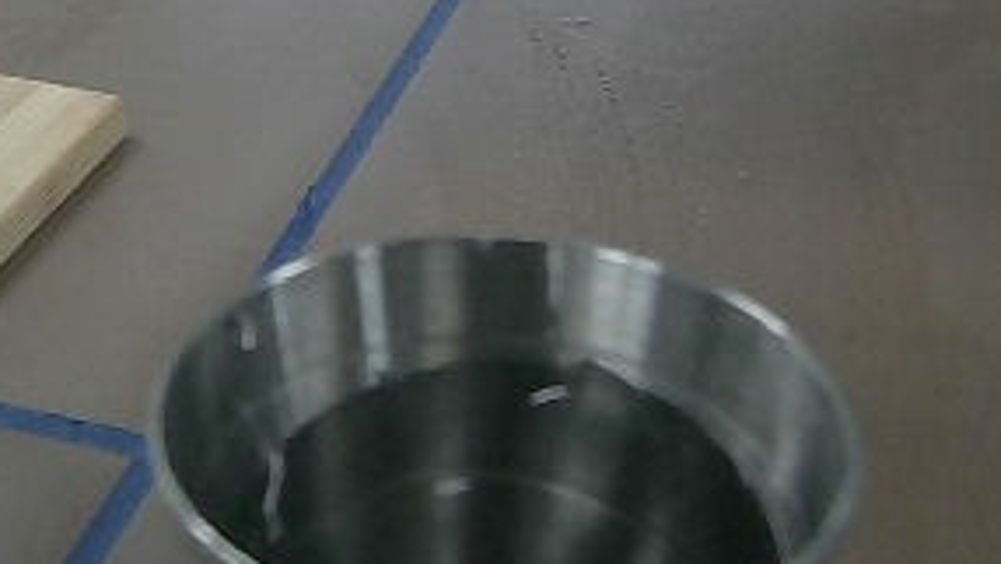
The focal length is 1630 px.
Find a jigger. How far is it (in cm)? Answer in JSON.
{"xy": [523, 499], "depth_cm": 21.6}
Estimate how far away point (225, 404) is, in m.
0.20
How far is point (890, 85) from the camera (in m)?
0.64
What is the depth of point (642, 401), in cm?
21.4
